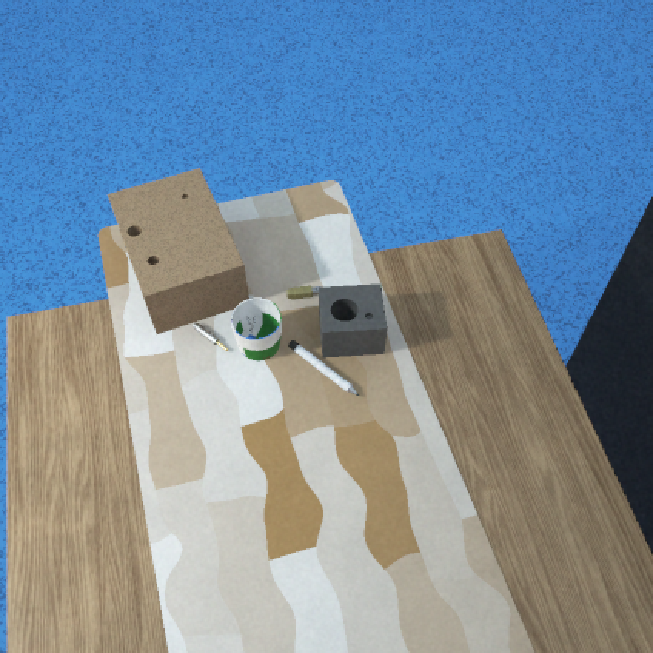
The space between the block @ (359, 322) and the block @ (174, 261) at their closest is 0.088 meters.
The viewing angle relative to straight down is 34 deg.
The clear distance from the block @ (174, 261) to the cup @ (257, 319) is 0.031 meters.
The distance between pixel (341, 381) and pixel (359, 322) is 0.071 meters.
